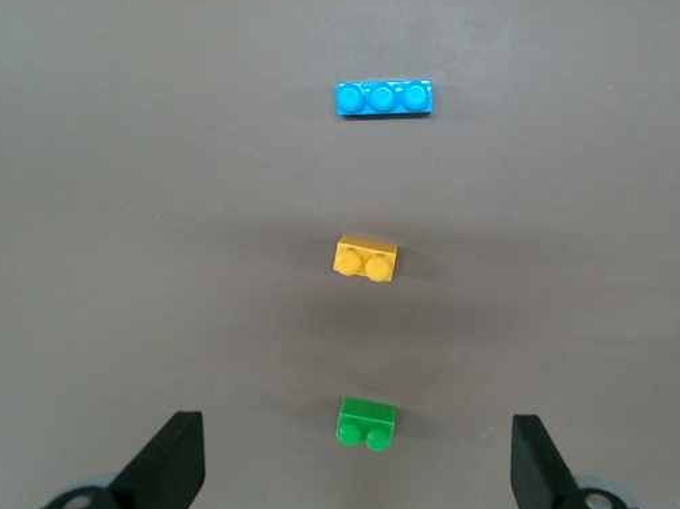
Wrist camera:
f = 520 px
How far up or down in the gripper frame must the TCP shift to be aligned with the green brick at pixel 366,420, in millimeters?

down: 189 millimeters

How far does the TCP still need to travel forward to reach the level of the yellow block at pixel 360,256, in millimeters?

380 millimeters

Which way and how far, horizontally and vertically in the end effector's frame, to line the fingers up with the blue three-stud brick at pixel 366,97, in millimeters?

left: 16 millimeters, up: 157 millimeters

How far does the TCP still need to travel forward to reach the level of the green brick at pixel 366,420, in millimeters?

403 millimeters

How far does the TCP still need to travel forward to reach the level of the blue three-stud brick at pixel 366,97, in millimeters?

354 millimeters

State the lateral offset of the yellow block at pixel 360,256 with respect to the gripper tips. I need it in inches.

left: 1.0 inches

